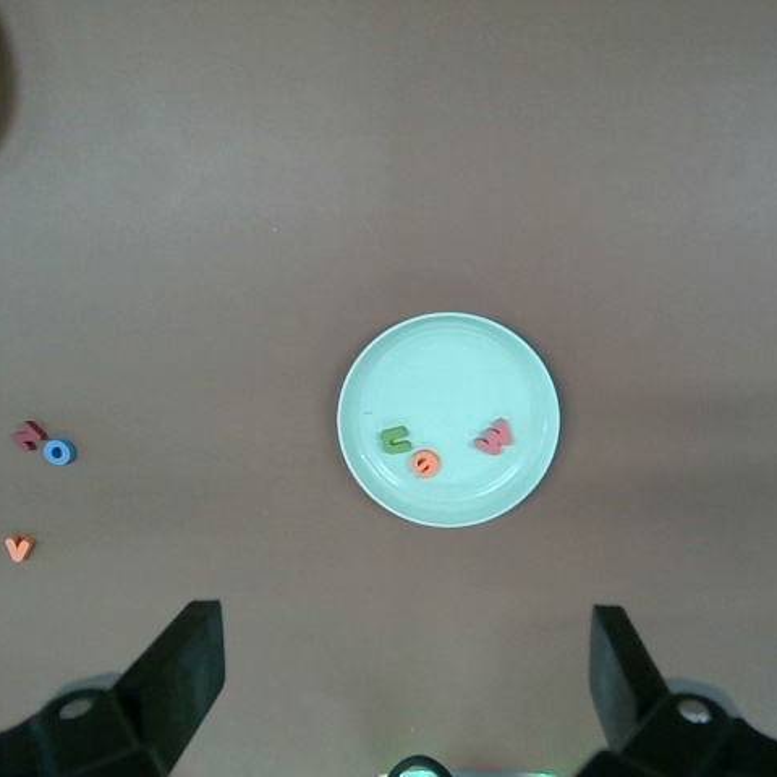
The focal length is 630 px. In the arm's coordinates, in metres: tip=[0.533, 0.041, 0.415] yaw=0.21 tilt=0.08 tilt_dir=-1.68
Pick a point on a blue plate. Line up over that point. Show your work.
Blue plate: at (444, 373)
Going straight down, the gripper lands at: (448, 371)
Offset right in the image ≈ -0.005 m
Offset up in the image ≈ -0.002 m
Image right, in the arm's axes = (cos(yaw), sin(yaw)) = (cos(0.21), sin(0.21)) = (0.978, 0.208)
Image up, in the arm's axes = (-sin(yaw), cos(yaw)) = (-0.208, 0.978)
Move = offset right × image right + offset up × image up = -0.005 × (0.978, 0.208) + (-0.002) × (-0.208, 0.978) = (-0.004, -0.003) m
Target = tip + move = (0.533, 0.041) + (-0.004, -0.003) = (0.529, 0.038) m
Distance to move = √((-0.004)² + (-0.003)²) = 0.005 m
Lined up before the move (within 0.02 m)? 0.005 < 0.02, so yes
